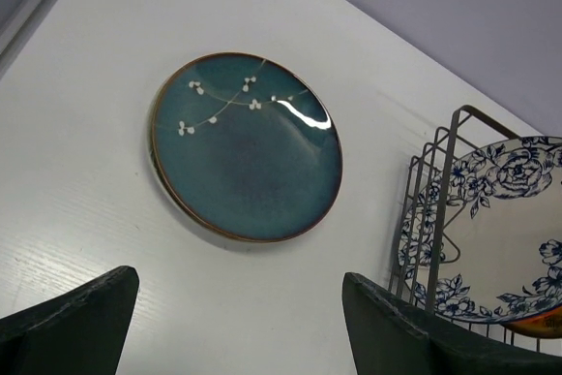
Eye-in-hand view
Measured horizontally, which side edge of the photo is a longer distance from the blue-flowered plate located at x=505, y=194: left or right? left
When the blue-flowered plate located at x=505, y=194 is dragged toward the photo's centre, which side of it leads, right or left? left
